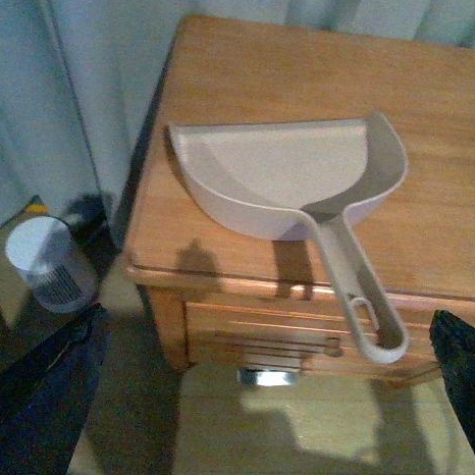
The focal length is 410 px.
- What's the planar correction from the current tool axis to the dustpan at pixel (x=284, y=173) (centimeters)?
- Aligning the claw with the dustpan at pixel (x=284, y=173) in the gripper's own frame takes 4.6 cm right and 8.7 cm down.
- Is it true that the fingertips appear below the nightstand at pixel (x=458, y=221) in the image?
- Yes.
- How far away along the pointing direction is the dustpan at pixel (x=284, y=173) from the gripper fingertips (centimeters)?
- Ignoring sideways offset, the dustpan at pixel (x=284, y=173) is ahead of the fingertips along the gripper's pointing direction by 32.3 cm.
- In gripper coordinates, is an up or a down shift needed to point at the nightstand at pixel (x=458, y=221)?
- In the end effector's frame, the vertical direction toward the nightstand at pixel (x=458, y=221) is down.
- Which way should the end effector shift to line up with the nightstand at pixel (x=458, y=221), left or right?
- To line up with the nightstand at pixel (x=458, y=221), the gripper must shift right.
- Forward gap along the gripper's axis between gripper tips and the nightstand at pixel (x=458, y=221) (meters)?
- The forward offset of the nightstand at pixel (x=458, y=221) from the gripper's fingertips along the approach axis is 0.286 m.
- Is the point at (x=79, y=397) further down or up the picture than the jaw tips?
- The point at (x=79, y=397) is further down in the picture.
